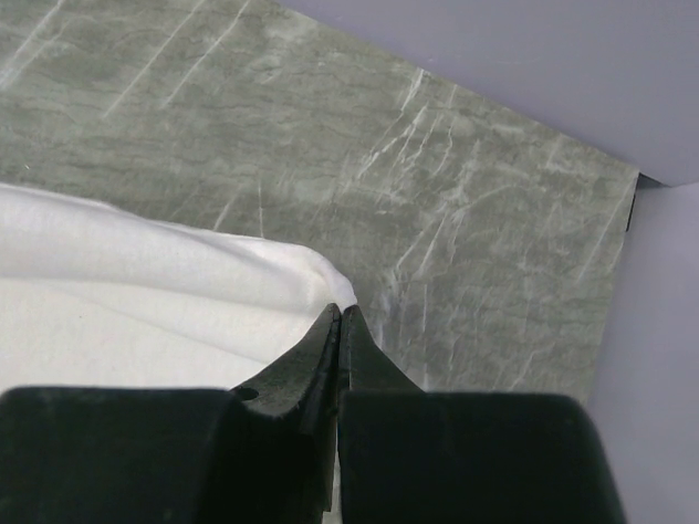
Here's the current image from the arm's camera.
Estimate, in the real 3D scene, the distance from the spot at [471, 355] to the spot at [472, 116]. 139 millimetres
Identify whichever of the spot at [472, 116] and the spot at [66, 250] lies farther from the camera. the spot at [472, 116]
Would you say the spot at [471, 355] sits under 600 millimetres away from the camera? yes
The spot at [232, 197] to the spot at [66, 250], how far? 75 millimetres
At what distance from the camera does the spot at [476, 321] appear? 251 millimetres
How far back from the lens is the spot at [74, 123]? 201 millimetres
Is the distance from the camera to the spot at [232, 197] smaller than the distance from the camera to the spot at [665, 268]? yes
I'd like to know the distance between the spot at [665, 268] and the spot at [74, 123]. 351 millimetres
